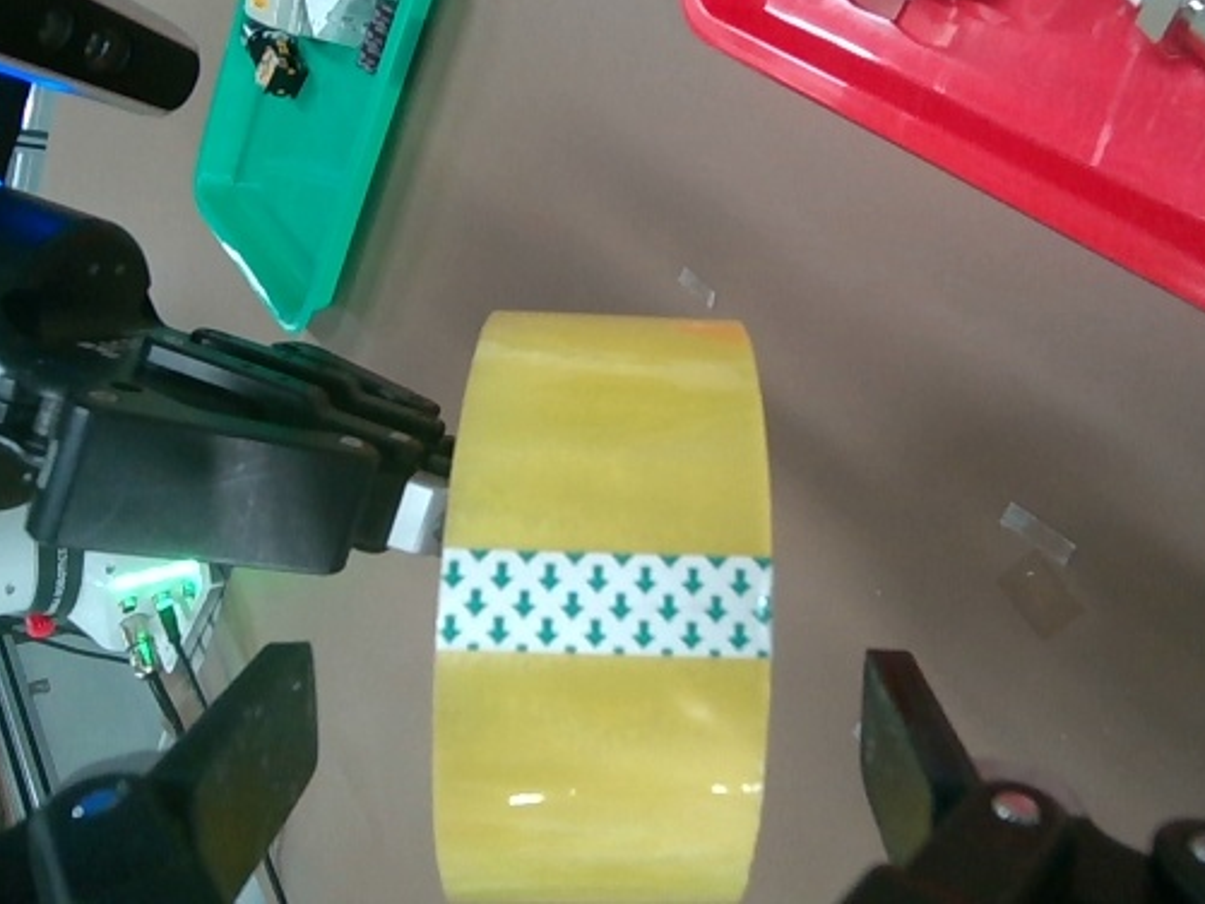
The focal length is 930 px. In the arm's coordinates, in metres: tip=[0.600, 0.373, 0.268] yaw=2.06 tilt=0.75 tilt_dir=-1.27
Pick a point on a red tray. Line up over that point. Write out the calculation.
Red tray: pixel (1030, 87)
Where the gripper would land: (1094, 483)
Error right in the picture ≈ -0.020 m
Error up in the picture ≈ 0.160 m
Picture right, in the arm's axes = (cos(yaw), sin(yaw)) = (cos(2.06), sin(2.06)) = (-0.470, 0.883)
Picture up, in the arm's axes = (-sin(yaw), cos(yaw)) = (-0.883, -0.470)
Move = error right * picture right + error up * picture up = -0.020 * (-0.470, 0.883) + 0.160 * (-0.883, -0.470) = (-0.132, -0.093) m
Target = tip + move = (0.600, 0.373) + (-0.132, -0.093) = (0.468, 0.280) m
Distance to move = sqrt((-0.132)^2 + (-0.093)^2) = 0.161 m
Lined up before moving (within 0.02 m)? 0.161 >= 0.02, so no
